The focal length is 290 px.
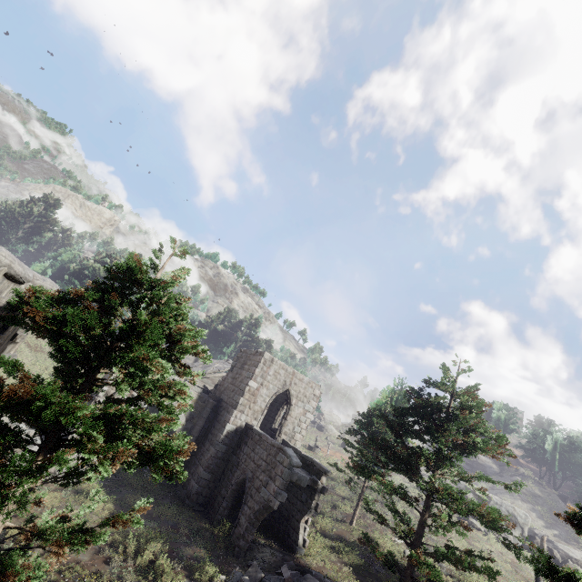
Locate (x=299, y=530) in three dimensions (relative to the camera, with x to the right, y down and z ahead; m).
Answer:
(0.45, 12.59, 15.29)

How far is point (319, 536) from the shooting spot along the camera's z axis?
643 inches

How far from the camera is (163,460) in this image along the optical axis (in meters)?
6.56

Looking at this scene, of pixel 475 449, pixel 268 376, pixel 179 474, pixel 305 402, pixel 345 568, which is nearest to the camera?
pixel 179 474

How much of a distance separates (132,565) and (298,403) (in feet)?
40.7

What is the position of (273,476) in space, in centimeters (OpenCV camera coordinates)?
(-88, 920, 1439)

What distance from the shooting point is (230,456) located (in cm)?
1816

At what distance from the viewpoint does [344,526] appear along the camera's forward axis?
19422mm

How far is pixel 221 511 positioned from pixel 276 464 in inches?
182

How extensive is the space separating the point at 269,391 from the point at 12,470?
16637 mm

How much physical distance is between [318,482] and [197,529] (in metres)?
6.57

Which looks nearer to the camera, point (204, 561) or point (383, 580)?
point (204, 561)

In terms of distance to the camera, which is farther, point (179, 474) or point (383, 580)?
point (383, 580)

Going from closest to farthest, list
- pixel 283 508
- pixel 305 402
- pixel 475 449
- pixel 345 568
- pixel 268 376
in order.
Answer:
pixel 475 449 → pixel 345 568 → pixel 283 508 → pixel 268 376 → pixel 305 402

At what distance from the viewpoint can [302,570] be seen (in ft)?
42.5

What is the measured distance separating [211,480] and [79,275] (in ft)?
124

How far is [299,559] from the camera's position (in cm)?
1417

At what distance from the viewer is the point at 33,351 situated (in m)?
26.7

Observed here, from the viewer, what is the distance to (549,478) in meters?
68.4

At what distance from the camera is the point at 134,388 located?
24.2 feet

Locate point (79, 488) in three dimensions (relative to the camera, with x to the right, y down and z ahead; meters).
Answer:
(-10.81, 10.12, 14.88)

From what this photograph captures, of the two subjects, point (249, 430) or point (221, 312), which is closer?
point (249, 430)

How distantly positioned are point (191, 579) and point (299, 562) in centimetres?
519
